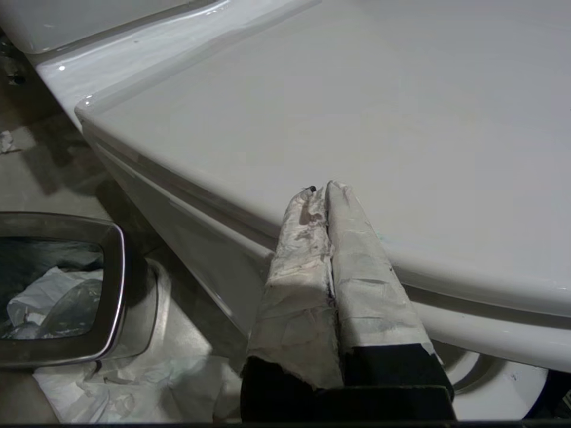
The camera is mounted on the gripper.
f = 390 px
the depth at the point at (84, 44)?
15.3 in.
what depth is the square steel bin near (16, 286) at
22.1 in.
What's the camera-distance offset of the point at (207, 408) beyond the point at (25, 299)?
5.3 in.
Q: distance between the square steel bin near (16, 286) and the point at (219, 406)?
15.3 in.
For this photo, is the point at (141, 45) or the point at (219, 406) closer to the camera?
The point at (141, 45).
